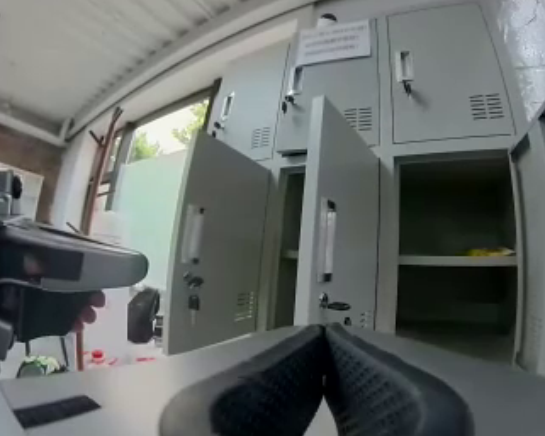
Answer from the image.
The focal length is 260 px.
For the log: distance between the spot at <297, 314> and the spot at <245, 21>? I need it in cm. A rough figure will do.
203 centimeters.

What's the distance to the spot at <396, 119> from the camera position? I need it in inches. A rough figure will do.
20 inches.

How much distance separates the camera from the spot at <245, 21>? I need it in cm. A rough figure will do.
160 centimeters.

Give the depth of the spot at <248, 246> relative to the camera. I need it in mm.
626 millimeters.

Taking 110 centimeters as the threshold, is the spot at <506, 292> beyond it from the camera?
Nope.

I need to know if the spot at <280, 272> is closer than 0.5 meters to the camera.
Nope.

